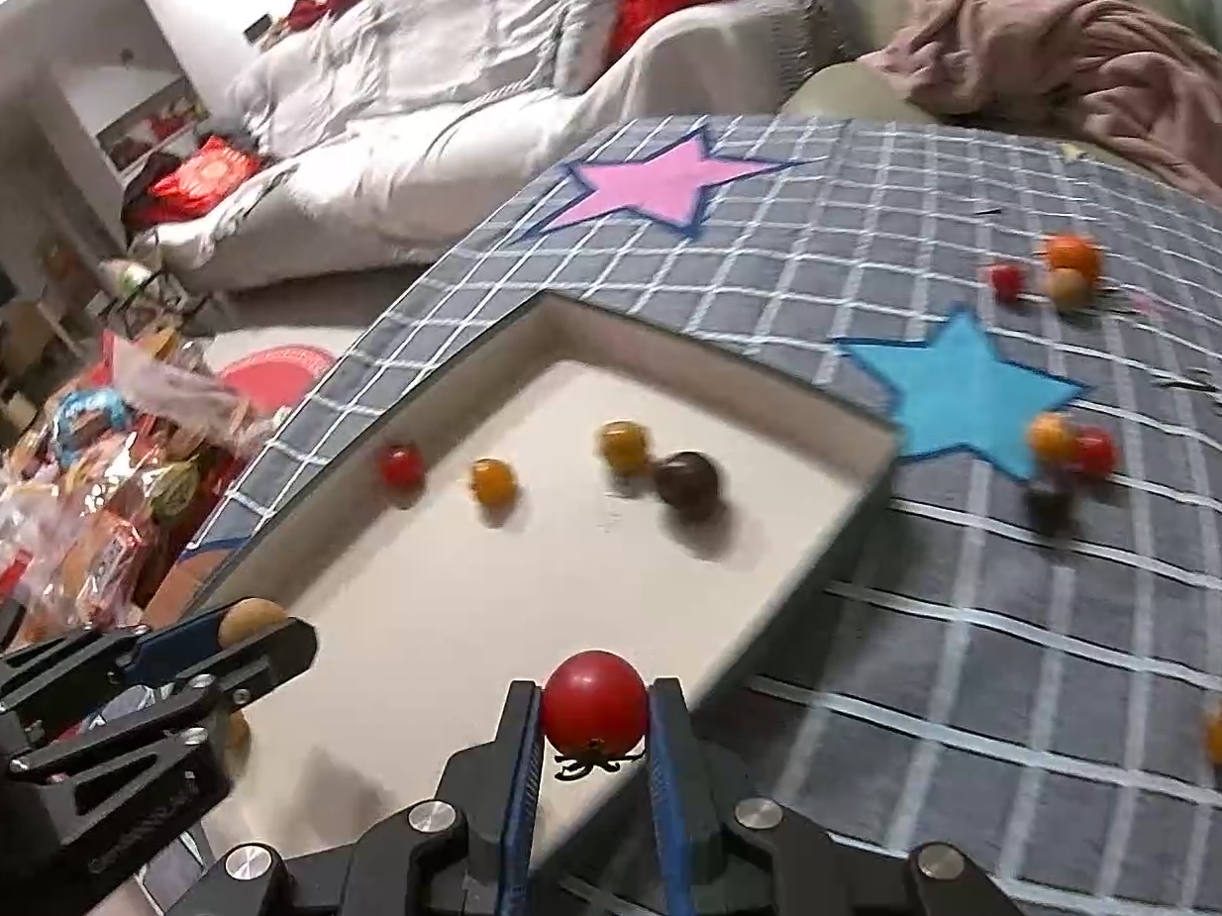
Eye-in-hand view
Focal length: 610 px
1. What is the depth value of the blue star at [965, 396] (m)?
Roughly 0.233 m
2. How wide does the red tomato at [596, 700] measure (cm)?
Roughly 2.1 cm
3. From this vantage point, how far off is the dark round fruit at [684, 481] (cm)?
Roughly 22.2 cm
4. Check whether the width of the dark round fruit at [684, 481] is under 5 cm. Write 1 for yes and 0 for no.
1
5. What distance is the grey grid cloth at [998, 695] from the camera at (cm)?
Roughly 16.4 cm
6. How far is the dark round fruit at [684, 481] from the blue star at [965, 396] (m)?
Roughly 0.143 m
